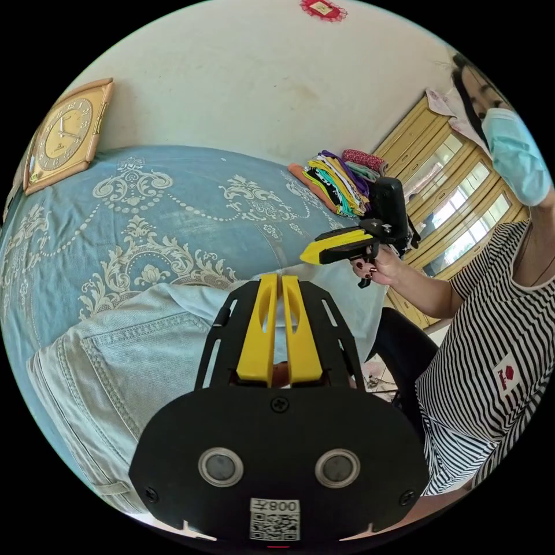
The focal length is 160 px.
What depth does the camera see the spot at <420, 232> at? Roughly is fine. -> Close to 144 cm.
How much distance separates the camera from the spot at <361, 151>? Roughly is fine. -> The camera is 136 cm from the spot at <361, 151>.
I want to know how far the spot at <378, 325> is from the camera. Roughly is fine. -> 50 cm or so.
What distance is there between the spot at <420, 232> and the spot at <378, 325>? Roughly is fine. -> Somewhere around 178 cm.
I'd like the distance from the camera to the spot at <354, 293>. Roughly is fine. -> Maybe 54 cm.
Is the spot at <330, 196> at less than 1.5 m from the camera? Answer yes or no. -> Yes.
